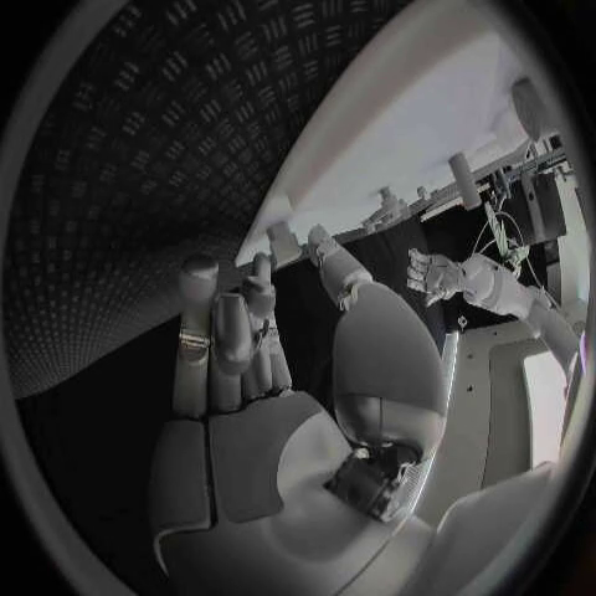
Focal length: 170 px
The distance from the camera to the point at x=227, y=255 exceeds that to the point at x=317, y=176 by 3.3 inches.
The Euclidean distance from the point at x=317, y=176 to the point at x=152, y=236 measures 3.4 inches.
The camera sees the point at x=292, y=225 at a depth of 5.7 inches.
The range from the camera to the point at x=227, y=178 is 2.6 inches.
